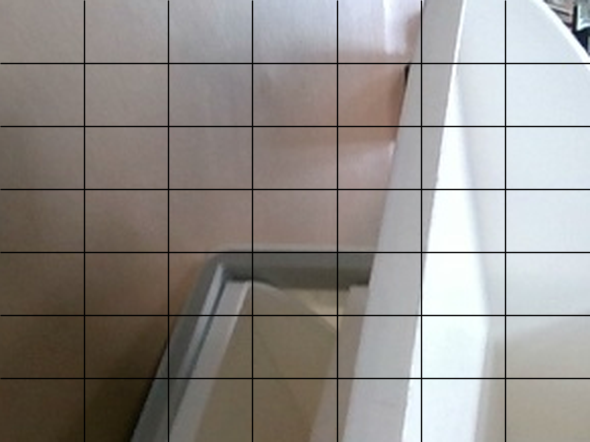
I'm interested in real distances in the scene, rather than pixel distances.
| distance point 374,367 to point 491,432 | 22.3 cm |
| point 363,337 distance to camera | 16.2 cm |
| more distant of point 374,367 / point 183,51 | point 183,51 |
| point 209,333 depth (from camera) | 38.9 cm |
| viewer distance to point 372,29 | 69.7 cm |
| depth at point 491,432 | 35.5 cm |
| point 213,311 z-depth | 39.8 cm |
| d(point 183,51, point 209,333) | 13.5 cm |
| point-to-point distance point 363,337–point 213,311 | 24.2 cm |
